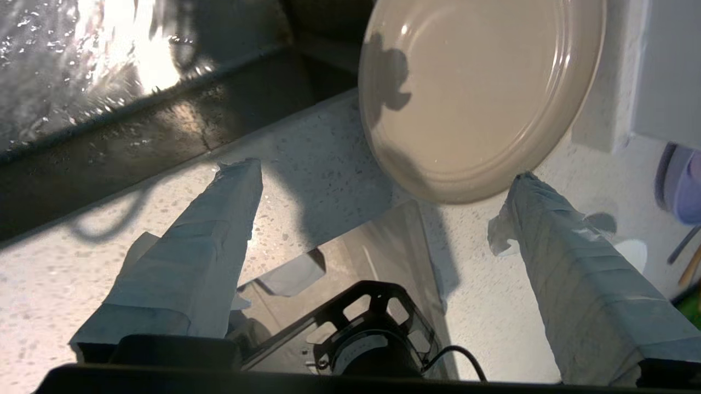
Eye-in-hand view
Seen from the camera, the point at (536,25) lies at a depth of 10.1 in.
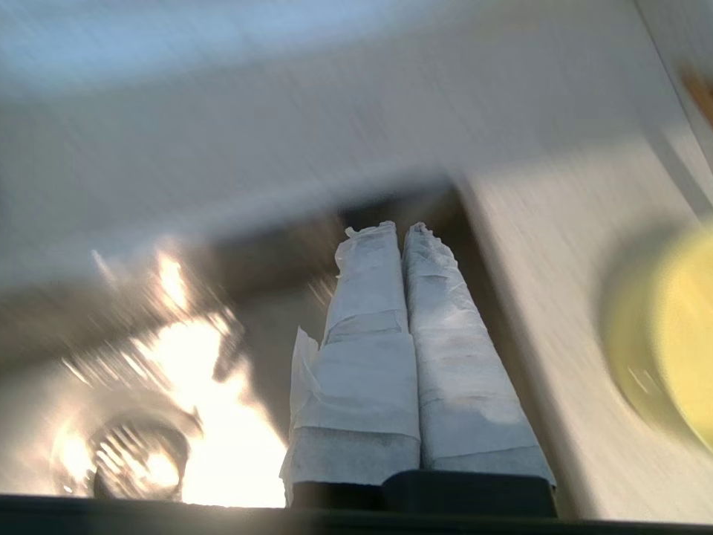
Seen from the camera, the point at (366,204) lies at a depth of 11.2 in.
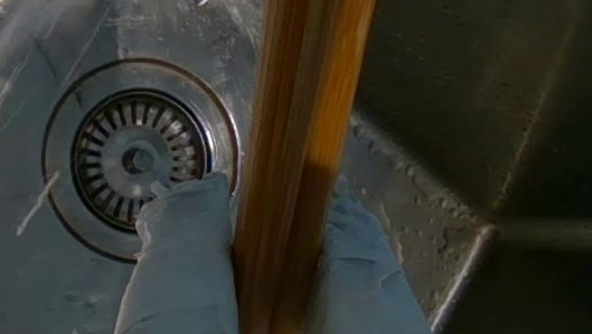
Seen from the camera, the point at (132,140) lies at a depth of 16.5 in.
